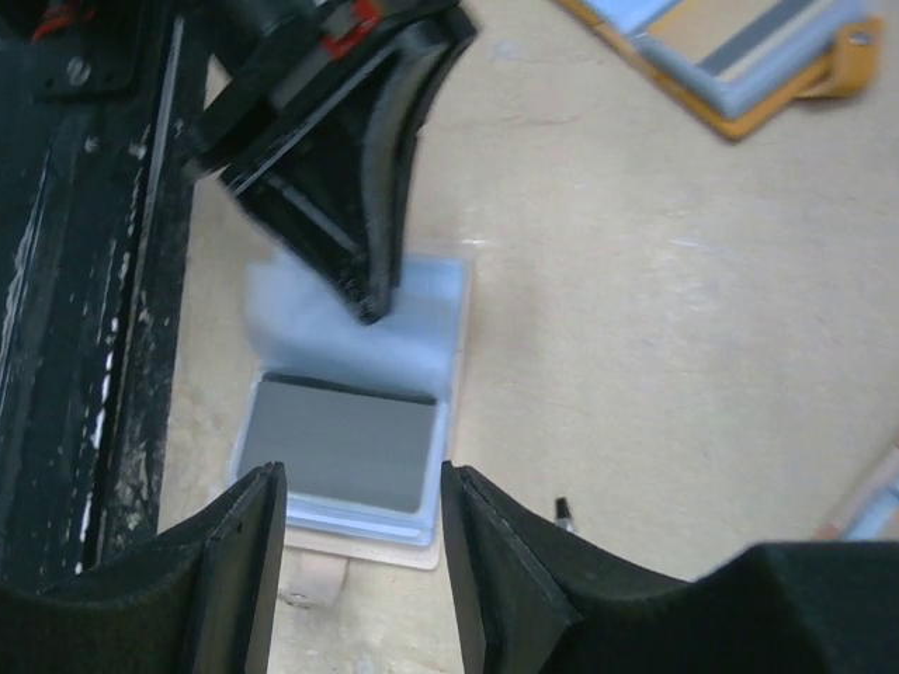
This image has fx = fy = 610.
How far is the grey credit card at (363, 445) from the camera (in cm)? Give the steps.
Real size ≈ 8.9 cm
Endpoints: (248, 425), (426, 456)
Size in pixels = √((426 - 248)² + (456 - 425)²) = 181 px
Depth = focal length · real size / size in pixels = 610 · 8.9 / 181 = 30.0 cm
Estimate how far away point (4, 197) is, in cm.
36.4
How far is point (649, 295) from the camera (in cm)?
29.4
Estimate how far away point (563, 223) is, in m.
0.312
